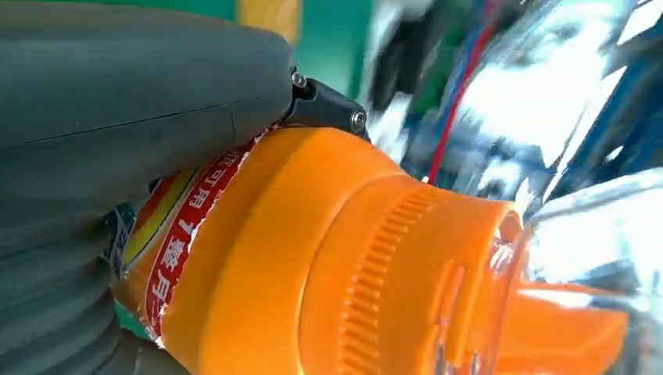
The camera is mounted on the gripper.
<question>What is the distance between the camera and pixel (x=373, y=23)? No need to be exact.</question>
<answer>Its depth is about 27 inches.</answer>
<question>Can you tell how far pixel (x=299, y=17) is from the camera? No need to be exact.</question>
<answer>Its depth is about 18 inches.</answer>
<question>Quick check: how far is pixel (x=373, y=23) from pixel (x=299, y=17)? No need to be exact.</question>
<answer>That's roughly 11 inches.</answer>
